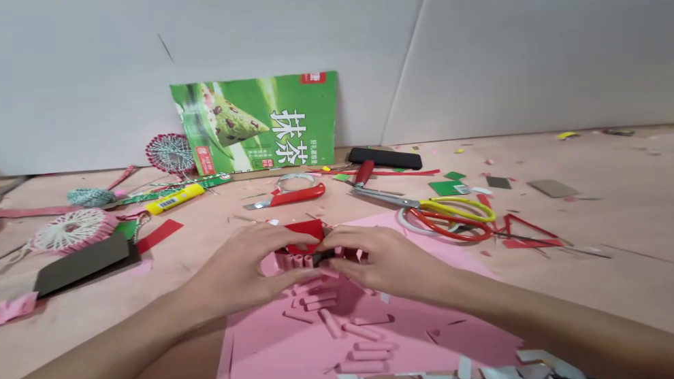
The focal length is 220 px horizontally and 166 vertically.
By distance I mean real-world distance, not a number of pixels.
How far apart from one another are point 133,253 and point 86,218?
14.7 cm

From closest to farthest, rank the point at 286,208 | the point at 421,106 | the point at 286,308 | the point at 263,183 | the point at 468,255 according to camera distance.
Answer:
the point at 286,308
the point at 468,255
the point at 286,208
the point at 263,183
the point at 421,106

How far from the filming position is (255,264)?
0.178 metres

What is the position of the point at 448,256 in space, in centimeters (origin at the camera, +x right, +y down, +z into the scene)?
(16.3, 13.3, 33.3)

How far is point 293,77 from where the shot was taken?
0.448 m

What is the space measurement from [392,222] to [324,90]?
366mm

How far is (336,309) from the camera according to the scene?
0.241 metres

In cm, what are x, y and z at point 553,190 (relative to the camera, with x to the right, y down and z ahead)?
(40.7, 0.8, 48.5)

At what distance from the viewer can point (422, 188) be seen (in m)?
0.478

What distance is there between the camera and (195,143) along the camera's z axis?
455mm

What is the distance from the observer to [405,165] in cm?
54.7

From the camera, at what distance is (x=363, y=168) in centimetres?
50.3

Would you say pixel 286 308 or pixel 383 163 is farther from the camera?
pixel 383 163

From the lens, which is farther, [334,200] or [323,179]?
[323,179]

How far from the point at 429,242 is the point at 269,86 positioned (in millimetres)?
476

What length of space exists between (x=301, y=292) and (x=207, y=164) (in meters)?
0.430

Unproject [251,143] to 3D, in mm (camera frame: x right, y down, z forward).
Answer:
(-197, -140, 487)

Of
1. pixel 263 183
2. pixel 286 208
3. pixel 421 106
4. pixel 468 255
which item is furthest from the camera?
pixel 421 106

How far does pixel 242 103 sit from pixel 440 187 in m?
0.462

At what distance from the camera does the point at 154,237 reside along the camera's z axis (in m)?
0.326

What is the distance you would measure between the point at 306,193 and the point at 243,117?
25.3cm

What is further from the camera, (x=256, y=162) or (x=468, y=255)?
(x=256, y=162)

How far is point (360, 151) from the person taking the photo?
0.579 meters
